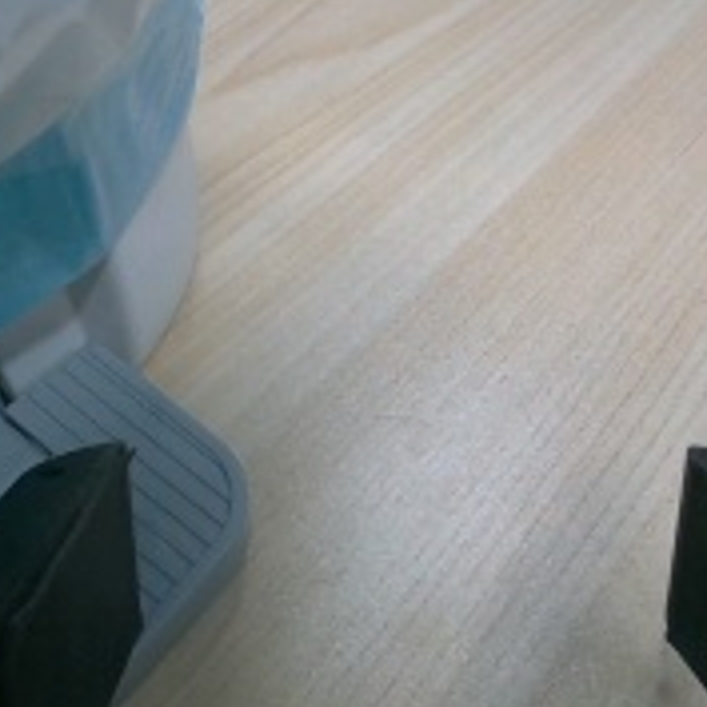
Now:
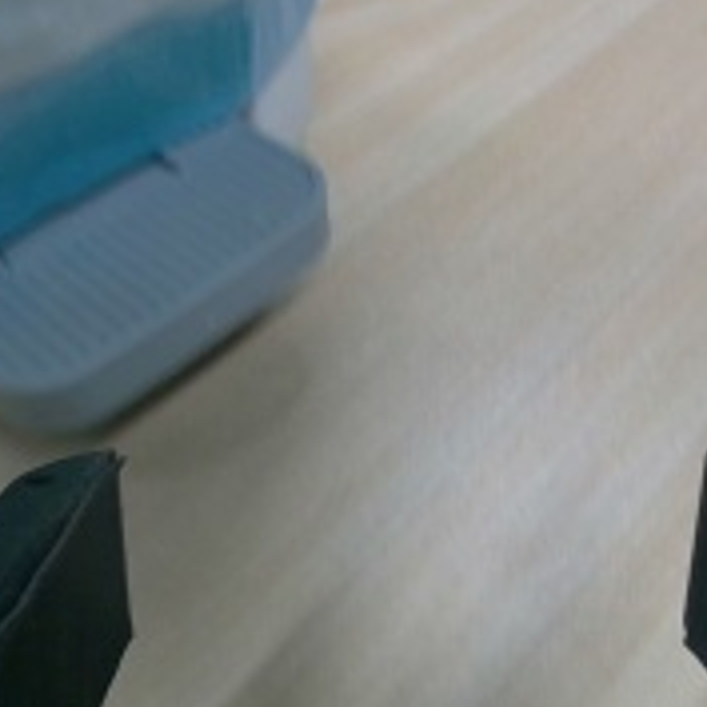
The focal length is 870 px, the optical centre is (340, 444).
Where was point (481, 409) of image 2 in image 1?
out of view
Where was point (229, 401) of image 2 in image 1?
out of view
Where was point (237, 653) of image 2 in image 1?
out of view
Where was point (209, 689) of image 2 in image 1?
out of view
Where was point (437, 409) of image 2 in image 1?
out of view
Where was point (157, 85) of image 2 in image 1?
out of view
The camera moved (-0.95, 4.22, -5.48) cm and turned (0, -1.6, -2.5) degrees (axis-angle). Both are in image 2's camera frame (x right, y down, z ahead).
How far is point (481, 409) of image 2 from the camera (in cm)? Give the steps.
Match in image 1: out of view, so can't triangulate
Depth ≈ 16.1 cm
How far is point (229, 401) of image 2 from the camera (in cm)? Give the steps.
Match in image 1: out of view, so can't triangulate
Depth ≈ 16.3 cm
